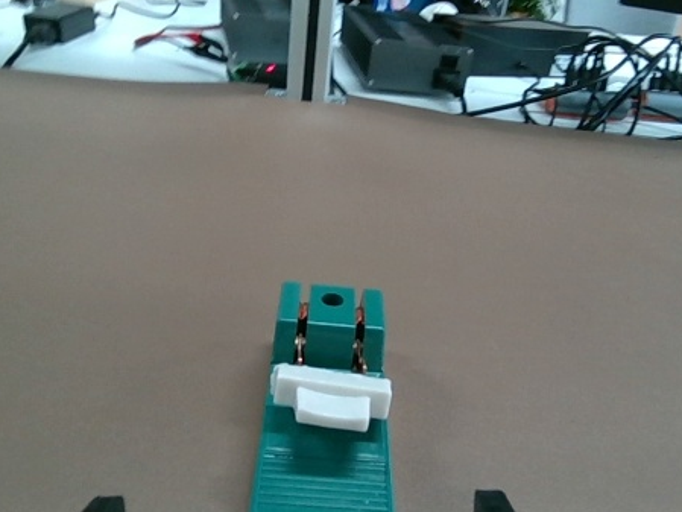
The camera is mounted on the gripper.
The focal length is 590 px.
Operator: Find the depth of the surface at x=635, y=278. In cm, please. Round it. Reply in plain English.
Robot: From the lens, the surface at x=635, y=278 is about 36 cm away.
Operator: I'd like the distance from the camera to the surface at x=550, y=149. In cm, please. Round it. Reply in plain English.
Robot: The depth of the surface at x=550, y=149 is 56 cm.
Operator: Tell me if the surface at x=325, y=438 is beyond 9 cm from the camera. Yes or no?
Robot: Yes
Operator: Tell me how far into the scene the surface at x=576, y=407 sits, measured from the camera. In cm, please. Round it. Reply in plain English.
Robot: The distance between the lens and the surface at x=576, y=407 is 26 cm.
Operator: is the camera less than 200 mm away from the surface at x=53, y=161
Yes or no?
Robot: No
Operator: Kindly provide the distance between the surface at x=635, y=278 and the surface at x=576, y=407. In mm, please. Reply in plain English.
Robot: Measured in 3D, the distance from the surface at x=635, y=278 to the surface at x=576, y=407 is 142 mm.
